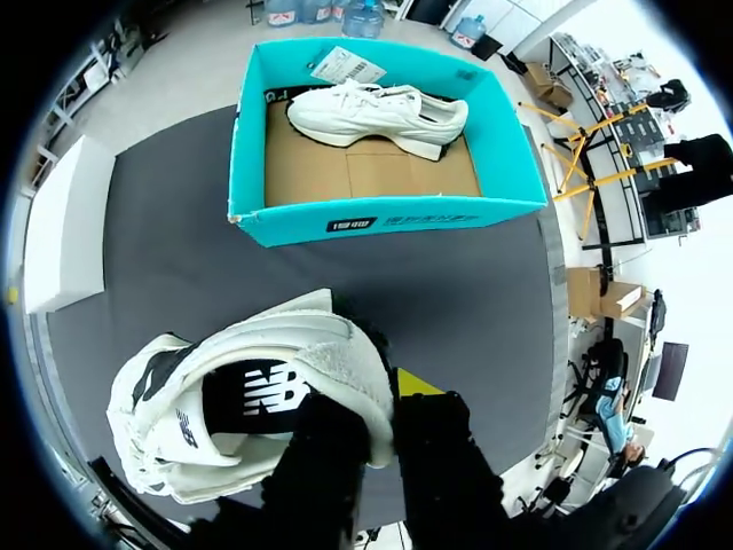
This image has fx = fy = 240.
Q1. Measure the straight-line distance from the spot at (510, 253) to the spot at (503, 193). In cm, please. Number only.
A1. 14.1

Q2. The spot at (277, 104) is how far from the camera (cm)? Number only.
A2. 31.9

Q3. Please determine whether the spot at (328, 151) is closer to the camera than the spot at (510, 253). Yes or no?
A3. yes

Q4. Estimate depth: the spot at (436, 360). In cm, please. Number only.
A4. 39.9

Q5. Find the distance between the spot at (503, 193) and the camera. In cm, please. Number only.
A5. 36.6

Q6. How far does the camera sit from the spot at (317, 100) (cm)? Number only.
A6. 27.9

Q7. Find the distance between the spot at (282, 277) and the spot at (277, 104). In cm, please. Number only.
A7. 32.0

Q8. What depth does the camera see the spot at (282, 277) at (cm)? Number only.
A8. 33.3

